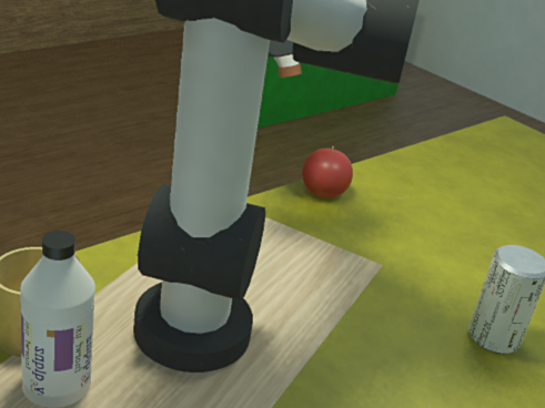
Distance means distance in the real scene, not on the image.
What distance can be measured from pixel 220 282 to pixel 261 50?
243 millimetres

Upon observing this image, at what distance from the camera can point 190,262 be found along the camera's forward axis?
30.98 inches

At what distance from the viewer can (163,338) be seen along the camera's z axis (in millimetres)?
832

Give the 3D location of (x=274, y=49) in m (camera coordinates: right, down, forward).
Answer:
(0.003, -0.183, 0.914)

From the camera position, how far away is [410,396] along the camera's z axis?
2.831 feet

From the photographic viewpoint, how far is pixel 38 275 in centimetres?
71.5

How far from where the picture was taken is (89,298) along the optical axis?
73.2 cm

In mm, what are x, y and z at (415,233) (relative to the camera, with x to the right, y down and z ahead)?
(216, 44, 1169)

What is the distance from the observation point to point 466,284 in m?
1.07

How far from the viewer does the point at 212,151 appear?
0.73m

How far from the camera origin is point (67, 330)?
28.66 inches

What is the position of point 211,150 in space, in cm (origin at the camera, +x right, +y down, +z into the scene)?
(-5.8, -5.1, 72.8)

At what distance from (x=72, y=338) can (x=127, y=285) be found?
222 millimetres

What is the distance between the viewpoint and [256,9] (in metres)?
0.64
